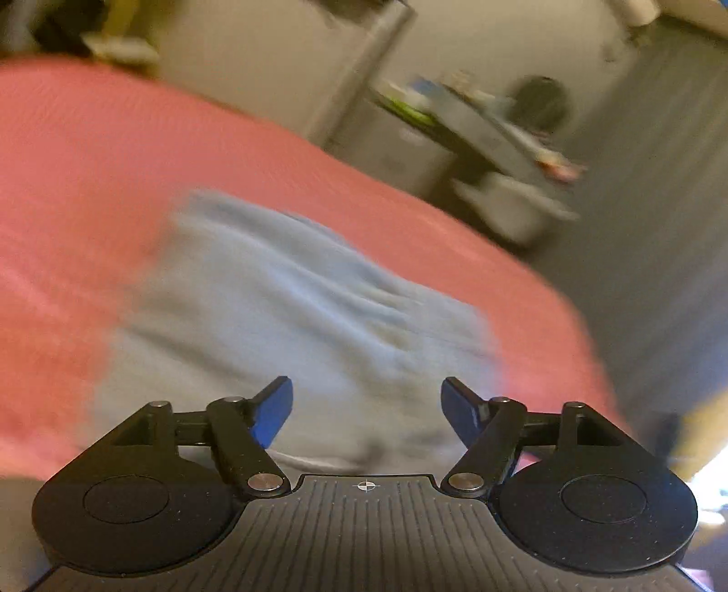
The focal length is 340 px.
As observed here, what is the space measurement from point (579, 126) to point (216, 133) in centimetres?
218.8

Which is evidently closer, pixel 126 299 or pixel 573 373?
pixel 126 299

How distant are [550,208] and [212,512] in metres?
1.644

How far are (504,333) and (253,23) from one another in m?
1.811

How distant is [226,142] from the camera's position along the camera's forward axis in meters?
0.410

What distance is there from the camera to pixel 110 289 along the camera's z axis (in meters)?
0.199

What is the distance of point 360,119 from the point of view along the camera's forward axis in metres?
1.447

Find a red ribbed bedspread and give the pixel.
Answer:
[68, 181]

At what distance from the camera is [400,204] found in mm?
602

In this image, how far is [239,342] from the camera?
214mm

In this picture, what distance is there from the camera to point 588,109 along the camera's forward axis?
61.73 inches

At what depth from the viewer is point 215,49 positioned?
126.2 centimetres

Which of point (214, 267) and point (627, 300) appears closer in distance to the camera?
point (214, 267)

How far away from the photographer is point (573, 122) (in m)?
1.644

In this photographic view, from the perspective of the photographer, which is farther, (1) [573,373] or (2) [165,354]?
(1) [573,373]

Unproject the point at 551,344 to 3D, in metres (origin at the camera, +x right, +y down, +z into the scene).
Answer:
(0.352, 0.084, 0.589)

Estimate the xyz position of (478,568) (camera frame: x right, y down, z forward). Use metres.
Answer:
(0.018, 0.043, 0.040)

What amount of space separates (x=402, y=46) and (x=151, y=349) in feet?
5.869
